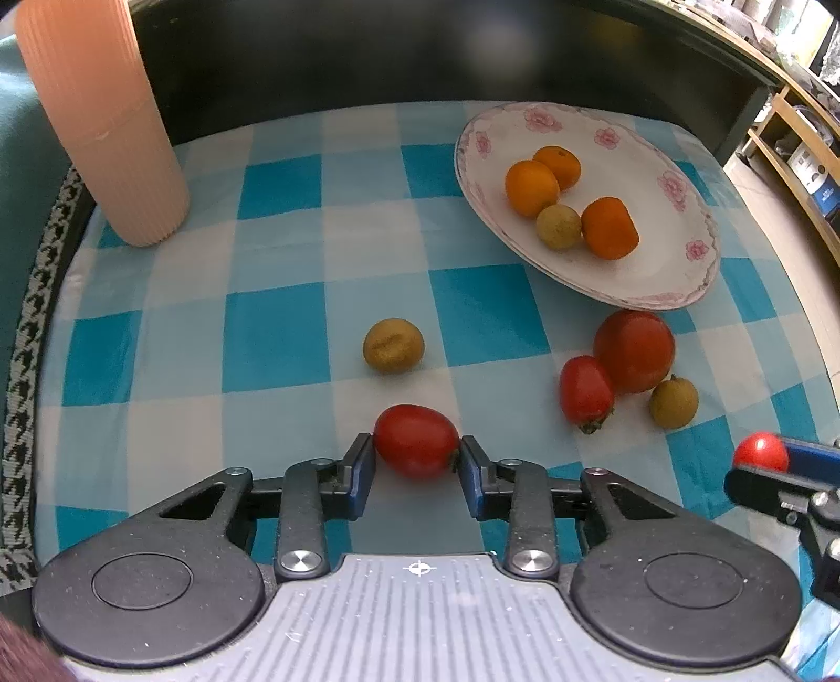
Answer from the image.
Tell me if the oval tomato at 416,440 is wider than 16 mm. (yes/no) yes
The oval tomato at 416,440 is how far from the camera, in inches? approximately 5.5 in
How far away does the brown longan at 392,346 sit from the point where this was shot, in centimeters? approximately 17.0 cm
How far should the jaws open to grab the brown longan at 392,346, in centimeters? approximately 2.8 cm
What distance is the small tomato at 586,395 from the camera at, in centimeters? approximately 16.6 cm
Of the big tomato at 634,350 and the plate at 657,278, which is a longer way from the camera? the plate
